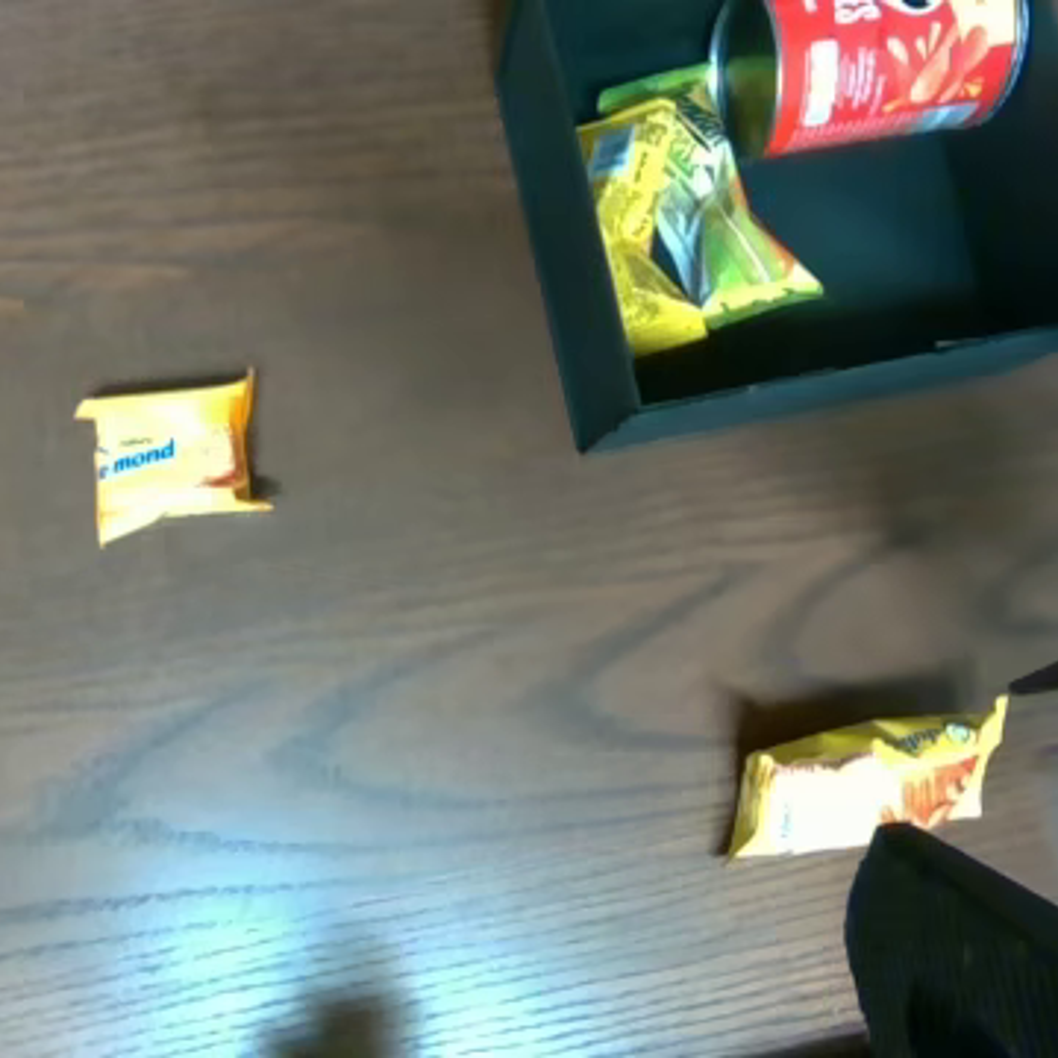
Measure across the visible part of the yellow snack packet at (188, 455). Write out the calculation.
Actual size ≈ 6.1 cm
Edges: (99, 471), (246, 445)
Apparent size = √((246 − 99)² + (471 − 445)²) = 149 px
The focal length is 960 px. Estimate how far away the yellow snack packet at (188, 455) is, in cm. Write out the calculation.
Distance = focal length × actual size ÷ apparent size = 960 × 6.1 ÷ 149 = 39.3 cm
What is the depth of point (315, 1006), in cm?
39.3
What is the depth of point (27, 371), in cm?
41.2
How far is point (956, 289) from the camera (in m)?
0.43
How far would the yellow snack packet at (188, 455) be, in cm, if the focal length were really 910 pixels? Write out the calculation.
Distance = focal length × actual size ÷ apparent size = 910 × 6.1 ÷ 149 = 37.3 cm
